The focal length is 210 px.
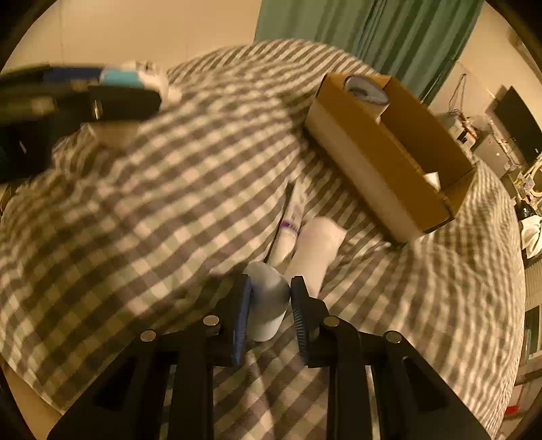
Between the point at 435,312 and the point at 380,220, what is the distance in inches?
5.66

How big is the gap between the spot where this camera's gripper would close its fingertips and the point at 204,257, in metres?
0.050

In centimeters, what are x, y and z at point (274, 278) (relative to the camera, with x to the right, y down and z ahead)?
(0.2, 2.9, 11.5)

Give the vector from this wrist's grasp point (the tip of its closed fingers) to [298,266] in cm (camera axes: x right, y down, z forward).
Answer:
(2.2, -0.3, 4.3)

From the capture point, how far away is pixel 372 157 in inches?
7.92

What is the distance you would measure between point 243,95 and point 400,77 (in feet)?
7.365

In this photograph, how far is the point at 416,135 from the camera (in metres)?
0.275

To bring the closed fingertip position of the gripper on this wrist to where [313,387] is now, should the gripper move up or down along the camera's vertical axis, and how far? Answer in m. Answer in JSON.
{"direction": "down", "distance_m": 0.054}

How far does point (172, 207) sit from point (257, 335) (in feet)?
0.317

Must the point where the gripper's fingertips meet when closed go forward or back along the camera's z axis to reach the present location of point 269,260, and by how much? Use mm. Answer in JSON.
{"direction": "forward", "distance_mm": 52}

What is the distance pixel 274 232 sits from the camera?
187 mm

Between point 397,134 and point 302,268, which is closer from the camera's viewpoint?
point 302,268

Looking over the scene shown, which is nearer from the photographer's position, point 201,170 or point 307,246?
point 201,170

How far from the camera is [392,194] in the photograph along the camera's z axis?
0.659 feet

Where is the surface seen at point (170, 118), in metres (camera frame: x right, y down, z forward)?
(-0.081, -0.088, 0.139)

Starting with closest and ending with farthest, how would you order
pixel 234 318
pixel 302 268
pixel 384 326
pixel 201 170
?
pixel 234 318 → pixel 384 326 → pixel 201 170 → pixel 302 268

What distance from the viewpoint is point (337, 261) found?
21.1cm

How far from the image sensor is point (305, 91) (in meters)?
0.271

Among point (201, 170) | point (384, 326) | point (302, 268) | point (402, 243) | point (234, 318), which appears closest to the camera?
point (234, 318)

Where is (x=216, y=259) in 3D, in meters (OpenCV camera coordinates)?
(-0.038, 0.023, 0.143)

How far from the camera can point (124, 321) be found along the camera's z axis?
85 millimetres

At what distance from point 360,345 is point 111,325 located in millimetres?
122

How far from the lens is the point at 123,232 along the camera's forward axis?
104 mm

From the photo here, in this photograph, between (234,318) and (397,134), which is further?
(397,134)

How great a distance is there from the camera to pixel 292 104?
25.4 cm

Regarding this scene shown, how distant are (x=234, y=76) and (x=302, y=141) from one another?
126 millimetres

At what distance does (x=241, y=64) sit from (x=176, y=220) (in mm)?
319
